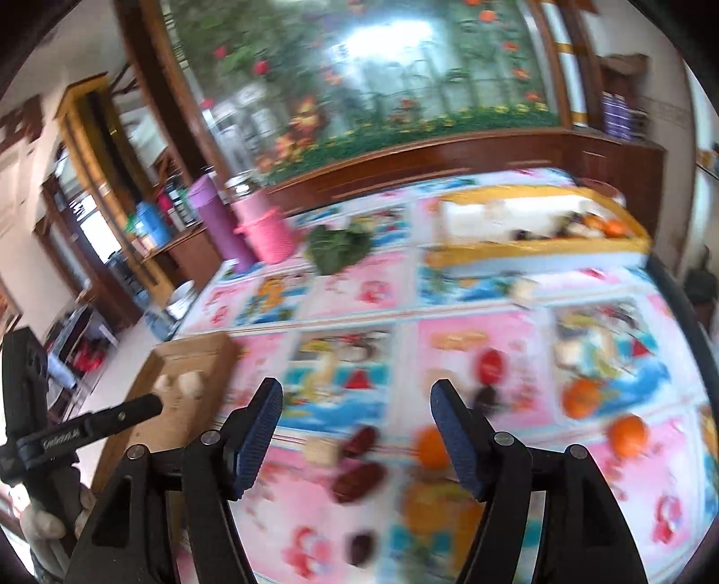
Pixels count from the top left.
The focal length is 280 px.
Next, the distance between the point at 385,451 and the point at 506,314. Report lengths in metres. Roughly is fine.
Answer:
0.18
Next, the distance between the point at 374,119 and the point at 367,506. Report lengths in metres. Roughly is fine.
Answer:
1.37
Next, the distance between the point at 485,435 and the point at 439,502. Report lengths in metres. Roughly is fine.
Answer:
0.13
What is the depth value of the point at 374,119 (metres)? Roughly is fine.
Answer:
1.07
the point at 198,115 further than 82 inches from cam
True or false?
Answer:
False
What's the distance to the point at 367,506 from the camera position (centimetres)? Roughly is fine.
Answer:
17
